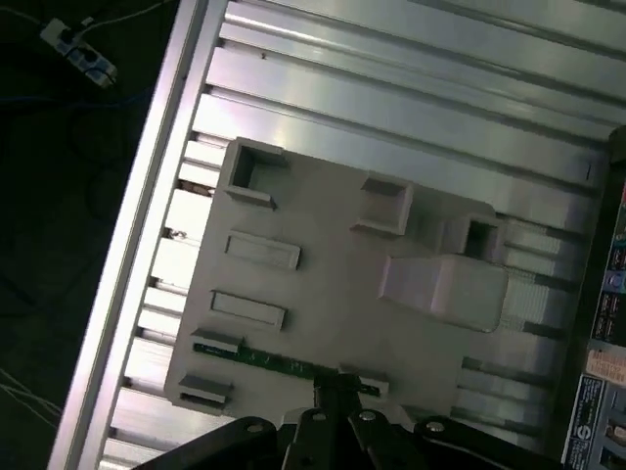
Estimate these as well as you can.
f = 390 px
Q: What distance is the plate @ (323, 216) from the camera at? Round it.
A: 0.30 m
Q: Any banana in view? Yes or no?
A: no
Q: what is distance of point (604, 260) to the camera
Round it.
A: 0.29 m
